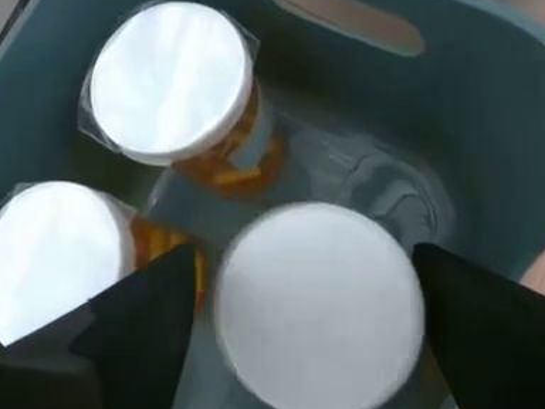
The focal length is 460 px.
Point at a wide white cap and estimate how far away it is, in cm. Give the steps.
Location: (171, 75)
Edge pixels: (112, 142), (230, 23)
Apparent span = sqrt((230 - 112)^2 + (142 - 23)^2) = 168 px
Physical span: about 4.3 cm
Distance = focal length * physical span / apparent span = 460 * 4.3 / 168 = 11.8 cm
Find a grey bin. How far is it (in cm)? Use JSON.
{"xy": [496, 104], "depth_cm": 10.9}
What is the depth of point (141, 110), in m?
0.118
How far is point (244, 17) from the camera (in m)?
0.141
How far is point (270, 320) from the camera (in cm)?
9.7
